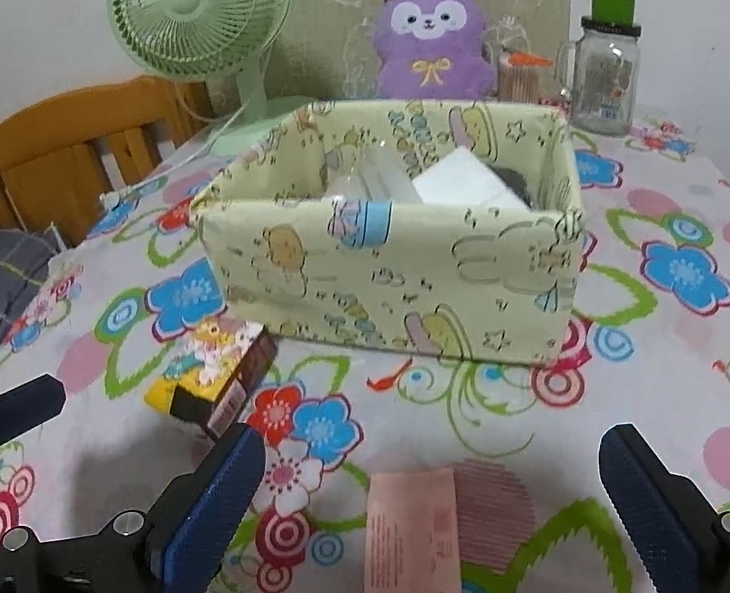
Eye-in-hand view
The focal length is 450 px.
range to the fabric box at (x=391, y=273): 20.8 centimeters
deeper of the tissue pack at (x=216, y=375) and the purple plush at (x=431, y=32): The purple plush
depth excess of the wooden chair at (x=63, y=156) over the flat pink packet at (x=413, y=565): 59.9 centimeters
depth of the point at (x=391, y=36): 47.7 centimeters
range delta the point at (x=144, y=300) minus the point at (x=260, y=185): 5.8 centimeters
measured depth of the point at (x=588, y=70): 41.7 centimeters
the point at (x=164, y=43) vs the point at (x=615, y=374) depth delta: 17.8 centimeters
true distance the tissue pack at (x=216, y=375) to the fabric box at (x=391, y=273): 11.1 centimeters
